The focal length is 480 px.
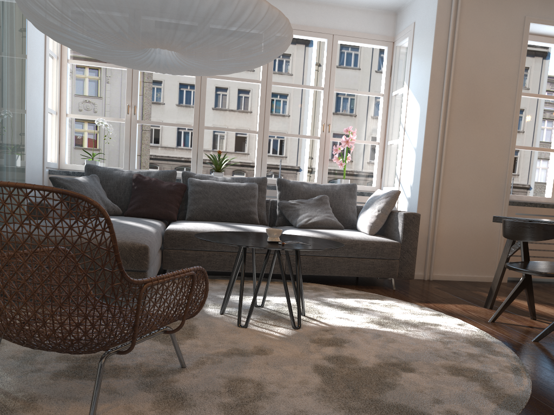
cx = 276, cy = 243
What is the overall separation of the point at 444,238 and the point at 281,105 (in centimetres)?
5516

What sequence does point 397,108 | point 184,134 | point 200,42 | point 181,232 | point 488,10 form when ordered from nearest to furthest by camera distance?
point 200,42
point 181,232
point 488,10
point 397,108
point 184,134

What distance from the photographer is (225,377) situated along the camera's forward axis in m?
1.87

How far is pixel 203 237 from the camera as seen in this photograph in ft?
8.43

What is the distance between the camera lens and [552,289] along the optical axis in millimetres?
4535

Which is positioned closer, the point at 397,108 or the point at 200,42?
the point at 200,42

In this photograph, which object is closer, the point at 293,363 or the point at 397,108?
the point at 293,363

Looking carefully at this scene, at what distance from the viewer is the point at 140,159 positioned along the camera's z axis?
58659mm

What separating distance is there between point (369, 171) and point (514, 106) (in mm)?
50052

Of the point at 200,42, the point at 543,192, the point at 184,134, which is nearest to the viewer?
the point at 200,42

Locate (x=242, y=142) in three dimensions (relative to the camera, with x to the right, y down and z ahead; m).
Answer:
(-4.19, -12.34, 58.37)

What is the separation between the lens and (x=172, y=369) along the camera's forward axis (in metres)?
1.91

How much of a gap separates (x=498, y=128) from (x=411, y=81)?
96cm

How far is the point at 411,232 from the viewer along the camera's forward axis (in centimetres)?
394

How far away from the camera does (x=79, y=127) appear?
58.3m

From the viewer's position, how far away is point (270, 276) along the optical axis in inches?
116

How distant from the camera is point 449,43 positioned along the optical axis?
437cm

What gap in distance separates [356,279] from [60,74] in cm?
354

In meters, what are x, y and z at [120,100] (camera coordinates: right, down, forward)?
(-18.97, -17.30, 57.94)

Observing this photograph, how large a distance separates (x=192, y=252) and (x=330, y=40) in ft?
9.74

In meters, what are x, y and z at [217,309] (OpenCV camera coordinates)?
(-0.36, 0.40, 2.88)

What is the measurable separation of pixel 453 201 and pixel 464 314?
166cm

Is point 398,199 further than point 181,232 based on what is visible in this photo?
Yes
